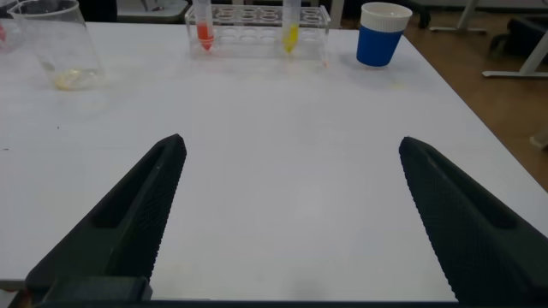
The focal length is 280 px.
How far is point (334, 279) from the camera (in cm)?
22.8
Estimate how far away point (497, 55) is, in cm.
232.0
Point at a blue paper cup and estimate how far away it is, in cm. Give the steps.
Position in the image: (385, 16)
Opposite edges: (359, 32), (400, 36)
Size in pixels = sqrt((400 - 359)**2 + (36 - 32)**2) = 41 px
True size ~ 6.3 cm
Depth = focal length * true size / size in pixels = 280 * 6.3 / 41 = 43.0 cm
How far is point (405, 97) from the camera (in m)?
0.429
